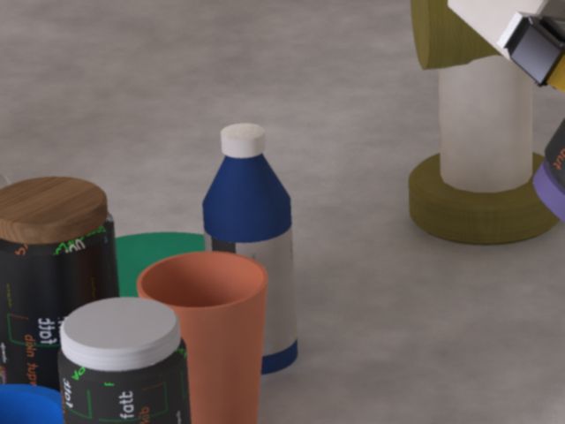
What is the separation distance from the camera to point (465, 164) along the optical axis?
72.35 inches

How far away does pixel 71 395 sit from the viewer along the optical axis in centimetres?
141.6

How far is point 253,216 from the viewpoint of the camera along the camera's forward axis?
1612mm

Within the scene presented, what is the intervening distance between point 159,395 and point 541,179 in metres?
0.264

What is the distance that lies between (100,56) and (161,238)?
0.450 meters

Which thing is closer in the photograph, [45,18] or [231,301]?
[231,301]

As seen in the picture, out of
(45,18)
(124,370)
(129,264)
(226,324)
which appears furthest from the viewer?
(45,18)

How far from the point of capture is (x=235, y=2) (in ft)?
7.785

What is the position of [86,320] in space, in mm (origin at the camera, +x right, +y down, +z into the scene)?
(-118, 65, 1429)

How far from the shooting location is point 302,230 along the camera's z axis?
1877mm

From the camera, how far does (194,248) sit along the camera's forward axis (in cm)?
182.7

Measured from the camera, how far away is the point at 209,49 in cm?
225.5

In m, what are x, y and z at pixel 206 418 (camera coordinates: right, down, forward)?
(-0.050, 0.135, 1.553)

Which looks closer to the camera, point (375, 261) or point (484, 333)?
point (484, 333)

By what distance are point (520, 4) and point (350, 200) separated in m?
0.602

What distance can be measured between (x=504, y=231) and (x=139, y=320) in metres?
0.480

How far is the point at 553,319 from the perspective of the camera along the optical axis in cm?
171.9
